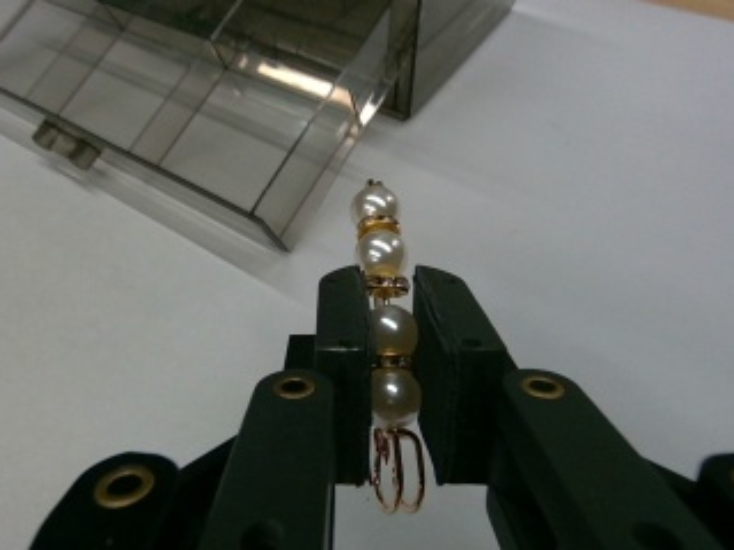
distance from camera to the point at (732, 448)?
15.4 cm.
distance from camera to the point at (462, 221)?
20.6 cm.
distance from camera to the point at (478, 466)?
7.9 cm.
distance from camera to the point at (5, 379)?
16.1 cm.
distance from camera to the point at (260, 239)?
19.9 cm.
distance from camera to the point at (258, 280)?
18.7 cm.
